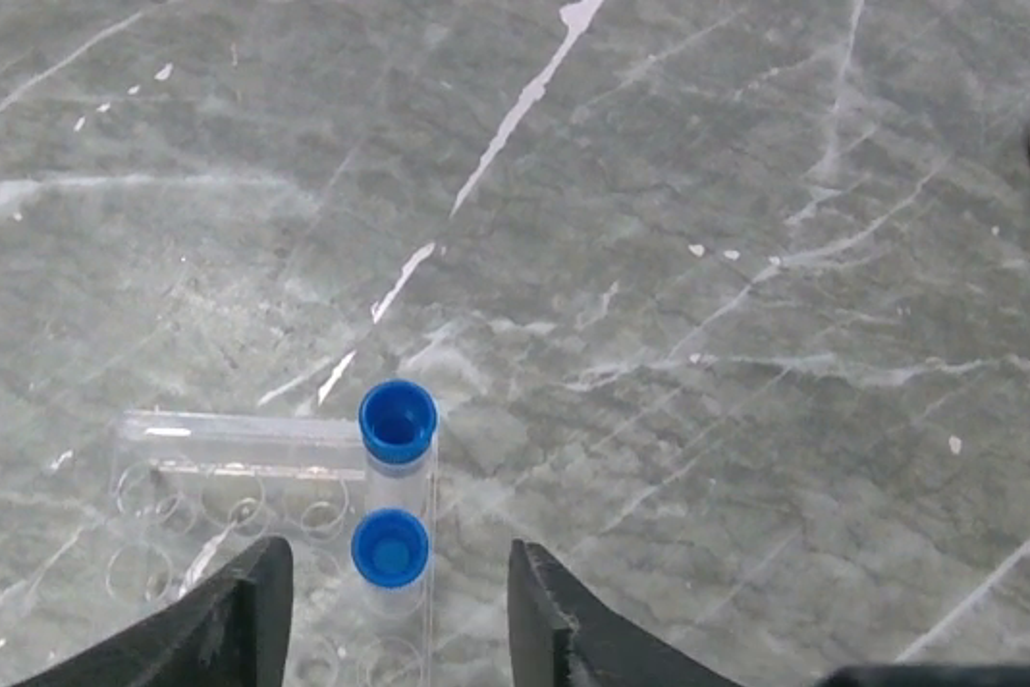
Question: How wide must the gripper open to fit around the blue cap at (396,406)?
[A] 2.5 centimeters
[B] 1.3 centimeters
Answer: B

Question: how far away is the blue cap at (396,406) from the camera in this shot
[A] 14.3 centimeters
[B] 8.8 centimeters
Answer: A

